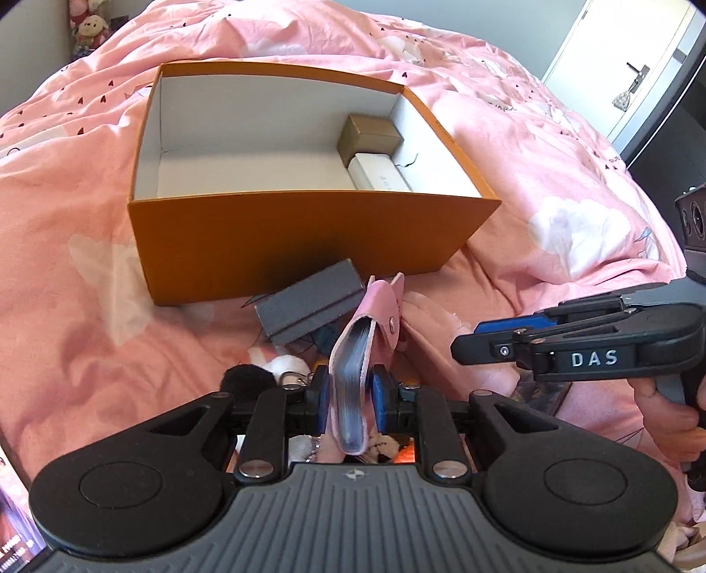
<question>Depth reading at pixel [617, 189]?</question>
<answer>Roughly 48.8 cm.</answer>
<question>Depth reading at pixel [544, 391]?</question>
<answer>Roughly 25.1 cm.</answer>
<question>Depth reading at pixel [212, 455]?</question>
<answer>Roughly 6.7 cm.</answer>
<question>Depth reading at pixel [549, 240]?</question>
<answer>Roughly 33.0 cm.</answer>
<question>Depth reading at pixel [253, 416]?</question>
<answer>Roughly 8.1 cm.</answer>
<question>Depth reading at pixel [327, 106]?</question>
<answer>Roughly 35.0 cm.</answer>
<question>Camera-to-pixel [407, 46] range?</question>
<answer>Roughly 65.9 cm.</answer>
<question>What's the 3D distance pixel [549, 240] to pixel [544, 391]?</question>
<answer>Roughly 17.7 cm.</answer>
